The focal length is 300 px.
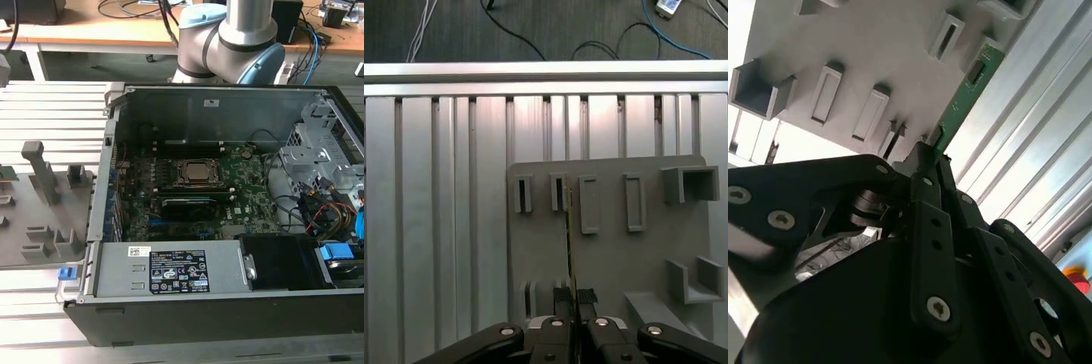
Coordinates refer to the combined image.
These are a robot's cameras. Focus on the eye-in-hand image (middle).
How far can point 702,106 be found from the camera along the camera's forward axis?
0.317 metres

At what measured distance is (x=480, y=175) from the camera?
32.1 cm

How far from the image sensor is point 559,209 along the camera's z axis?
0.973ft

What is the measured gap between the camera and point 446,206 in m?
0.322

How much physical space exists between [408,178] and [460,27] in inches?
41.47

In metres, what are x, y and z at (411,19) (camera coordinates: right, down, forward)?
(-0.525, -0.634, 1.182)

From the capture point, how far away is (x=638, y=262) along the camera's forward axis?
0.308 meters

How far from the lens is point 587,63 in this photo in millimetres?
320

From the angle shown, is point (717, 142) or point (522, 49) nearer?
point (717, 142)

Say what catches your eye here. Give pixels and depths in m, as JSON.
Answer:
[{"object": "grey fixture", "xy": [616, 257], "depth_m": 0.308}]

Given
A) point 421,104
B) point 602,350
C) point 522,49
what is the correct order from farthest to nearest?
1. point 522,49
2. point 421,104
3. point 602,350

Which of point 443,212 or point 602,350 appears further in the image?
point 443,212

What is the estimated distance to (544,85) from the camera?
0.322 meters

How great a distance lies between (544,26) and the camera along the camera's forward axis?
3.801ft

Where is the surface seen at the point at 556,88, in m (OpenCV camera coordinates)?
(0.012, -0.100, 0.321)

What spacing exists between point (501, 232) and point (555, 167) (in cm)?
9.0

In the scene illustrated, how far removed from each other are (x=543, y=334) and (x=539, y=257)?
0.210 m

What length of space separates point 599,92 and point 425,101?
188 millimetres
